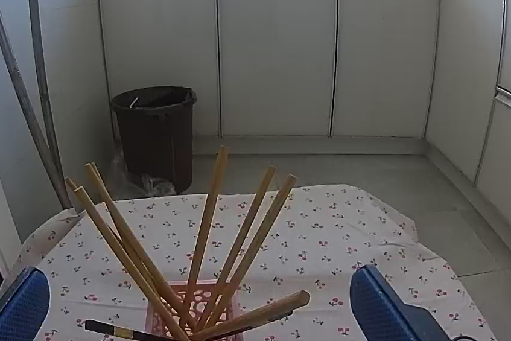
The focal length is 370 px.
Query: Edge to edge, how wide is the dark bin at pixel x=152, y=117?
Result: 8.5 in or so.
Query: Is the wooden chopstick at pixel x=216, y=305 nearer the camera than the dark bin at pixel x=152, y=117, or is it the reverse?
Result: That's the wooden chopstick.
